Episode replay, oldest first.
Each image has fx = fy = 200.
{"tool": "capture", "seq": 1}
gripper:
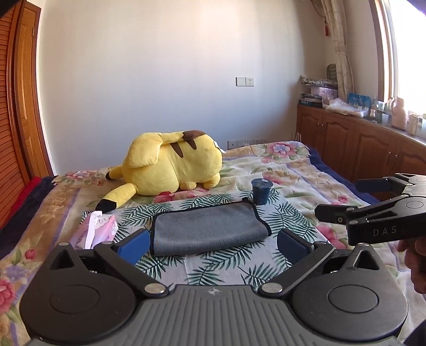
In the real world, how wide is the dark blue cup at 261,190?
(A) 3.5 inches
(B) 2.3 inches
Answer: B
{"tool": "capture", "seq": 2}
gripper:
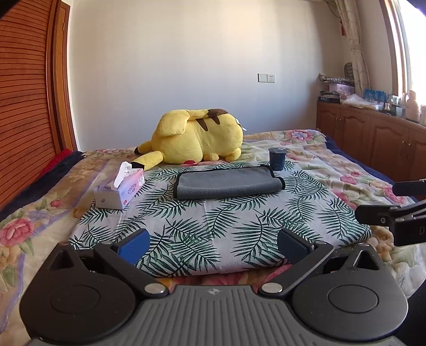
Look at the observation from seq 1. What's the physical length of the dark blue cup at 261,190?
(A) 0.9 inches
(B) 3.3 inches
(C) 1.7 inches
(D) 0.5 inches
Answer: B
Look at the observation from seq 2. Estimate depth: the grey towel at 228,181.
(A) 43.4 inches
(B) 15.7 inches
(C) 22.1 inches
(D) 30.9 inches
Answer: C
